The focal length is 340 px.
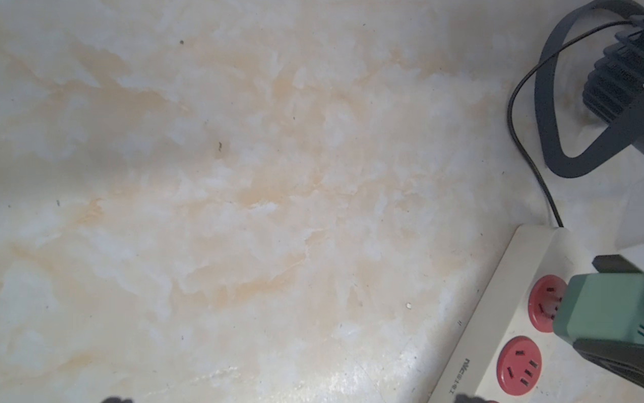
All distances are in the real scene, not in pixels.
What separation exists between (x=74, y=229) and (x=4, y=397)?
3.29 inches

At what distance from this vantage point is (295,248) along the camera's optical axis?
205mm

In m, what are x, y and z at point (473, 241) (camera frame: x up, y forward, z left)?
(-0.027, 0.257, -0.105)

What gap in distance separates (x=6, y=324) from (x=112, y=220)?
0.222 ft

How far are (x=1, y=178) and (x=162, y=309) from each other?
99mm

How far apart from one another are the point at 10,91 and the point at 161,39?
0.076 metres

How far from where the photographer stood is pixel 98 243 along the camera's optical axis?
0.164m

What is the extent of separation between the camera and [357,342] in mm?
222

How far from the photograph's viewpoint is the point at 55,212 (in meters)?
0.156

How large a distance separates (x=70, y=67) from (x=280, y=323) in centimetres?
17.2

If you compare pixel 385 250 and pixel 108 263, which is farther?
pixel 385 250

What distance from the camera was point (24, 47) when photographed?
15.0cm

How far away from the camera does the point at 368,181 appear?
8.80 inches

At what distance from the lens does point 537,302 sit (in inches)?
9.57

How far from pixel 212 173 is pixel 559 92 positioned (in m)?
0.265

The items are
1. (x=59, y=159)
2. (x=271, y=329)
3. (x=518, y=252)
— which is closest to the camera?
(x=59, y=159)

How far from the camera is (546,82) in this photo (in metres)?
0.270

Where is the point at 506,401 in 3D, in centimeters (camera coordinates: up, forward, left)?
(-12.1, 23.5, -11.7)

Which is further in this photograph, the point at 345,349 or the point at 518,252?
the point at 518,252

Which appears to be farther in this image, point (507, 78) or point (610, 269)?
point (507, 78)

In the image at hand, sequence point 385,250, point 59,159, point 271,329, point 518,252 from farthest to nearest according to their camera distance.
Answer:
point 518,252, point 385,250, point 271,329, point 59,159

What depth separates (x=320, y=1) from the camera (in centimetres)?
20.9

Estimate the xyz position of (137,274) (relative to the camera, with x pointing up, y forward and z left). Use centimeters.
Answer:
(-3.7, 17.1, 9.9)
